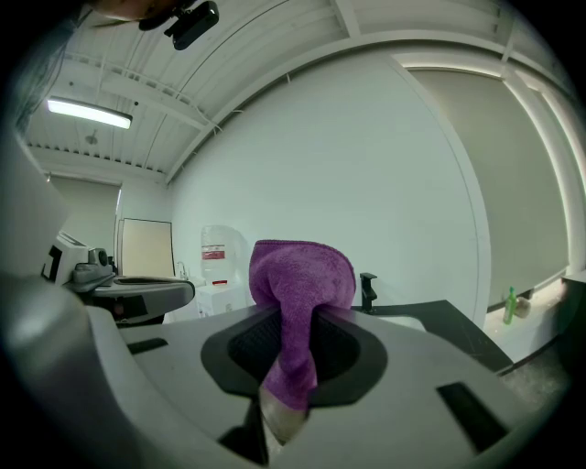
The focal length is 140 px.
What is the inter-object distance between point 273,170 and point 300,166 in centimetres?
23.2

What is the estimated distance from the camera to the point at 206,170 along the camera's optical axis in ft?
5.053

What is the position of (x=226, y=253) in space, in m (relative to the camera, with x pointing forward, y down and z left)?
(0.994, 0.152, 0.526)

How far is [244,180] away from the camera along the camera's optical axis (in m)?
1.139

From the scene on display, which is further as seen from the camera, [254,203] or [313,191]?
[254,203]

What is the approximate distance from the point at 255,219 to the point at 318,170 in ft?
1.880

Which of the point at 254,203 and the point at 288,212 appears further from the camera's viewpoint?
the point at 254,203

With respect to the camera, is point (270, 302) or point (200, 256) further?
point (200, 256)

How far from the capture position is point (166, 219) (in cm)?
219.7

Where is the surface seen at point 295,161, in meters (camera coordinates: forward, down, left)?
(0.896, -0.500, -0.002)

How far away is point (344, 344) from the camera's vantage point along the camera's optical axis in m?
0.060

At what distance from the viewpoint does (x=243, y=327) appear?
0.060 meters

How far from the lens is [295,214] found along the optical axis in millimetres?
872

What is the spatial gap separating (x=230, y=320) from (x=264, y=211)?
38.50 inches

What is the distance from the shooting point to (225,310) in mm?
854

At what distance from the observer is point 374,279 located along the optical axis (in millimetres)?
630

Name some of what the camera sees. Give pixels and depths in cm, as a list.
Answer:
- cloth [298, 293]: 9.3 cm

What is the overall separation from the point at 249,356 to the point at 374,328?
71mm
